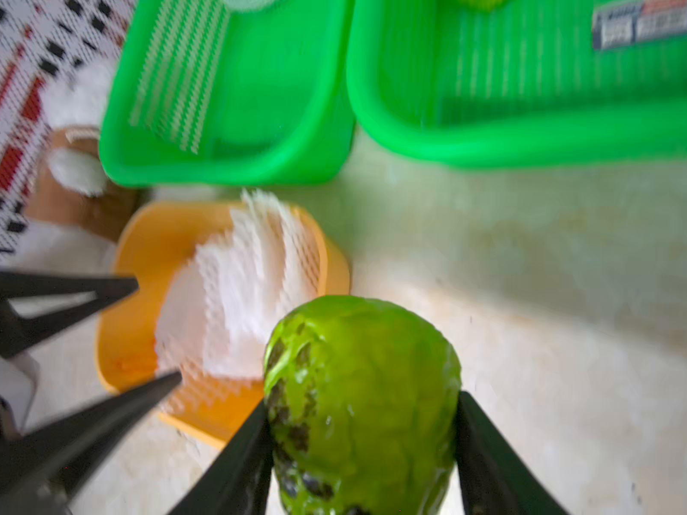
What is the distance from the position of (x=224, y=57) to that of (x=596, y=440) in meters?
0.51

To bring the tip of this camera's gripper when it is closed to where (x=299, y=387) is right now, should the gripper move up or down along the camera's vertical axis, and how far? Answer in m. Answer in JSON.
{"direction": "up", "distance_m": 0.018}

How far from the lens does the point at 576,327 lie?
0.18m

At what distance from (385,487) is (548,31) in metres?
0.30

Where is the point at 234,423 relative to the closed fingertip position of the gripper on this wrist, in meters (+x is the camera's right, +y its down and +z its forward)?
(-0.086, 0.068, 0.128)

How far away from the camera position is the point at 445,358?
3.30 inches

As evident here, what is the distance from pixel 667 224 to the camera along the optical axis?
16.8cm

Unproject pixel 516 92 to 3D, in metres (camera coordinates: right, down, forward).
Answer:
(0.134, -0.119, 0.216)

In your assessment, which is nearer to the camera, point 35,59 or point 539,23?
point 539,23

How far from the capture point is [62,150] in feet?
1.03

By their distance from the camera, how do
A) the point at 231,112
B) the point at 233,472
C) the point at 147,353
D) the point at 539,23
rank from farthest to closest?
the point at 231,112, the point at 147,353, the point at 539,23, the point at 233,472

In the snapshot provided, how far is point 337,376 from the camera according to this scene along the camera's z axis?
72 mm

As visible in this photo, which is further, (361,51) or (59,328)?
(59,328)

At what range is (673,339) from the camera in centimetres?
15.8

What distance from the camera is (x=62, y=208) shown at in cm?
34.7

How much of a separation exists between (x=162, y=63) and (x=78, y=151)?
0.417 feet

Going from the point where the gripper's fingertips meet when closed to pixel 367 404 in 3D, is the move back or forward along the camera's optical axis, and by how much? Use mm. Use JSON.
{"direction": "back", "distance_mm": 25}

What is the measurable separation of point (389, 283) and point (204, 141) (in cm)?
29.3

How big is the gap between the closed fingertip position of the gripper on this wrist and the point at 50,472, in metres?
0.14

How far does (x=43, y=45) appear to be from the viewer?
1.633 ft

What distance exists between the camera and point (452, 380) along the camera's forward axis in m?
0.08

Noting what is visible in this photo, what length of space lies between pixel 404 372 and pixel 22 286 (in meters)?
0.22

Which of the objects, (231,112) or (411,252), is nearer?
(411,252)

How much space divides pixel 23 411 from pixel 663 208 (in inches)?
29.13

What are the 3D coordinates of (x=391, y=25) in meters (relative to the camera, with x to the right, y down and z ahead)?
(0.033, -0.149, 0.195)

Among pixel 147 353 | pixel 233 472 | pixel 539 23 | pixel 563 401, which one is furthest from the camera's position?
pixel 147 353

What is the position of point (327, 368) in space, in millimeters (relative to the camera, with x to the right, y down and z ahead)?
(-4, 26, 73)
